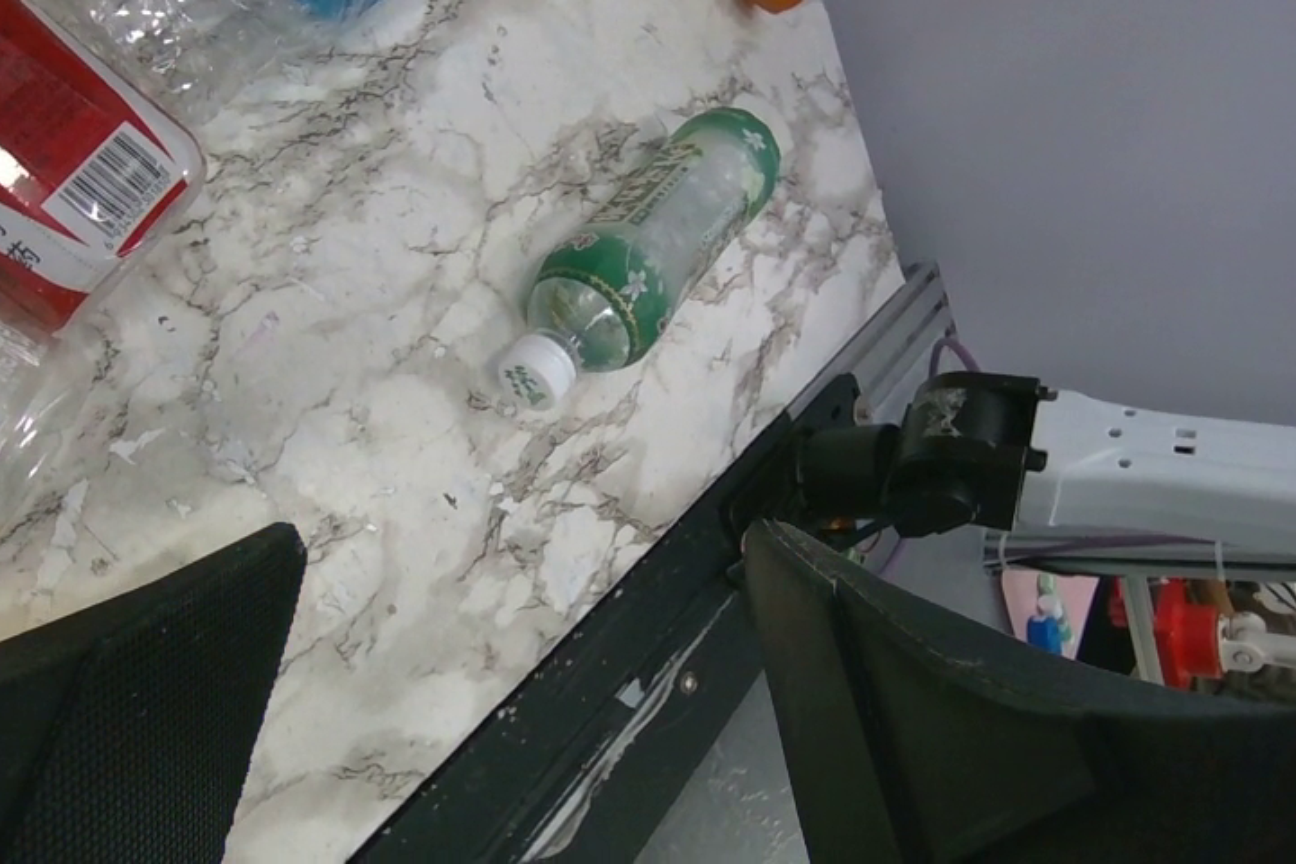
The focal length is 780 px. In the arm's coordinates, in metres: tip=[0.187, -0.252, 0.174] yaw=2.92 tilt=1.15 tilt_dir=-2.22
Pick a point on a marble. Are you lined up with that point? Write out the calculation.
Marble: pixel (301, 333)
Where the gripper would land, going straight down: (207, 531)
Error right in the image ≈ 0.032 m
Error up in the image ≈ 0.076 m
Image right, in the arm's axes = (cos(yaw), sin(yaw)) = (cos(2.92), sin(2.92)) = (-0.976, 0.220)
Image up, in the arm's axes = (-sin(yaw), cos(yaw)) = (-0.220, -0.976)
Move = error right × image right + error up × image up = 0.032 × (-0.976, 0.220) + 0.076 × (-0.220, -0.976) = (-0.048, -0.067) m
New position = tip + move = (0.187, -0.252) + (-0.048, -0.067) = (0.139, -0.319) m
Distance to move = √((-0.048)² + (-0.067)²) = 0.082 m
Lined up (within 0.02 m)? 0.082 ≥ 0.02, so no
